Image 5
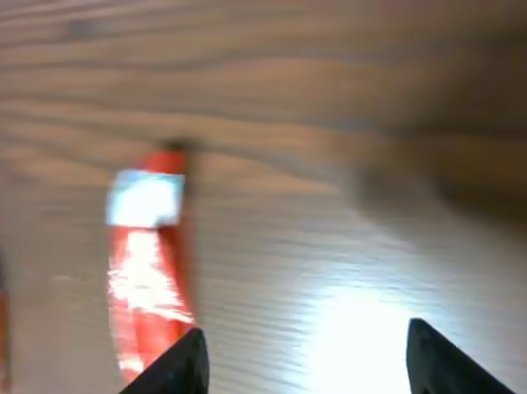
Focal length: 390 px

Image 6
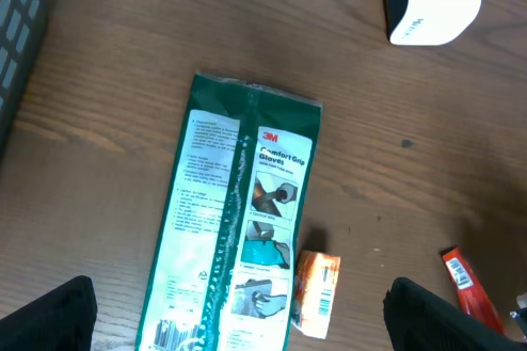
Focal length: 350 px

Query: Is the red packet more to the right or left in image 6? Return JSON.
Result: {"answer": "right"}
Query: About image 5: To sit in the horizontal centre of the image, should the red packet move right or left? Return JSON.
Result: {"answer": "right"}
